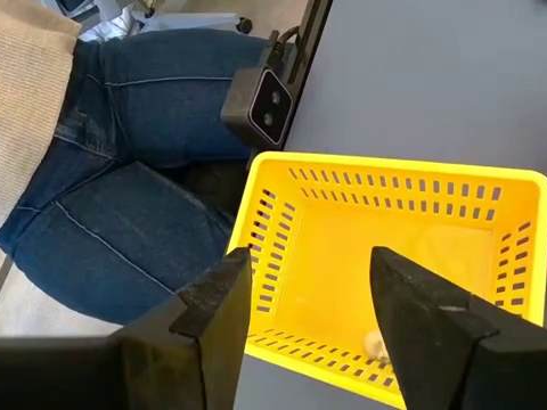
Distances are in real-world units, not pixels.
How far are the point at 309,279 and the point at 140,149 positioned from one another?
0.238 meters

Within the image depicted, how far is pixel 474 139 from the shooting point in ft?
0.754

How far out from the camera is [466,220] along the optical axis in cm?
20.8

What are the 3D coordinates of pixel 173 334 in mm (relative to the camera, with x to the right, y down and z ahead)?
(-16, 21, 59)

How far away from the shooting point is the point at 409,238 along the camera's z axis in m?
0.226

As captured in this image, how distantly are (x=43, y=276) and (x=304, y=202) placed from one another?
28.6cm

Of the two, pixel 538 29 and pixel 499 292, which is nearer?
pixel 499 292

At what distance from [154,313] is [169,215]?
0.297 meters

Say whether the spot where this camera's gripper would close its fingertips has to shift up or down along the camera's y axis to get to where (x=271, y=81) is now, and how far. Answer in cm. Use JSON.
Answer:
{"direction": "up", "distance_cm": 10.5}

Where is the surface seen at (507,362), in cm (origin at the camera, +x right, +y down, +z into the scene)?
(3.3, 2.2, 5.2)

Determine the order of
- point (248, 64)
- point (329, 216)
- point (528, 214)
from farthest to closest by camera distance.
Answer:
1. point (248, 64)
2. point (329, 216)
3. point (528, 214)

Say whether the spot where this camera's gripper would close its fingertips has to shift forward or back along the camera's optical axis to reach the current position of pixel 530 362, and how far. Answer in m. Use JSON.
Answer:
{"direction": "back", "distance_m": 0.061}

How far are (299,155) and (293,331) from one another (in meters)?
0.110

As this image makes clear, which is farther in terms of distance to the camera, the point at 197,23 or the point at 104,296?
the point at 197,23

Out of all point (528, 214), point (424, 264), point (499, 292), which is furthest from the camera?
point (424, 264)

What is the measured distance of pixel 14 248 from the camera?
14.74 inches

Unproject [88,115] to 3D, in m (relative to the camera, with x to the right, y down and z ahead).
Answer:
(-0.181, -0.088, 0.363)

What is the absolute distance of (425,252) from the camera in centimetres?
21.9

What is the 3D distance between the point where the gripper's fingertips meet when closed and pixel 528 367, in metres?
0.065

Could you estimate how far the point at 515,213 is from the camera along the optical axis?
18.2 centimetres

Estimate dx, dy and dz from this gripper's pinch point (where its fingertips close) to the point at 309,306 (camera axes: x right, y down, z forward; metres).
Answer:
(0.011, 0.046, 0.127)

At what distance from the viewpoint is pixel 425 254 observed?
0.719 ft

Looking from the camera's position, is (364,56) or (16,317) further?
(16,317)

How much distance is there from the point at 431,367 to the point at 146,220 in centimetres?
32.6

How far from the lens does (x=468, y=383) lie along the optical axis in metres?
0.061

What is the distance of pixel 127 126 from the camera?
0.378 m

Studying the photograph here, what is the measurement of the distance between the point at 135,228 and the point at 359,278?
23.0cm
